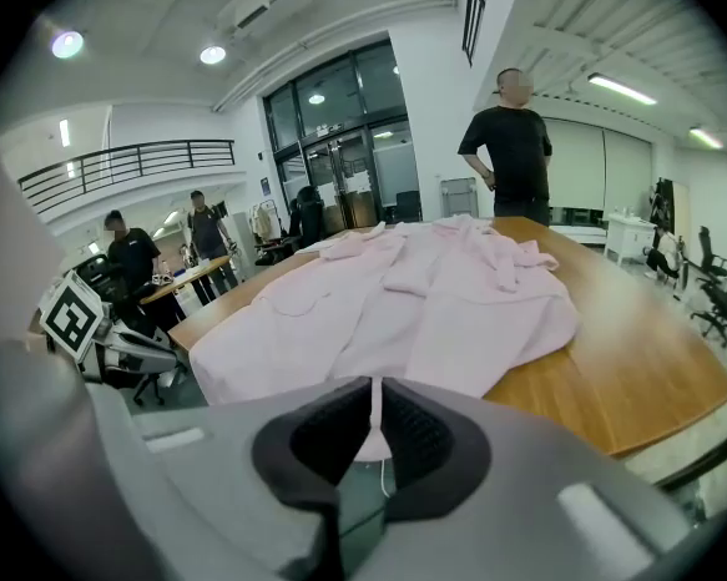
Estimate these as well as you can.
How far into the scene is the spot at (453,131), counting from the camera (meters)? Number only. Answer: 2.51
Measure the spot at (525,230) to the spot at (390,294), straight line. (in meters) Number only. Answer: 0.58
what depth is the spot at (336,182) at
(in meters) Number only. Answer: 4.07
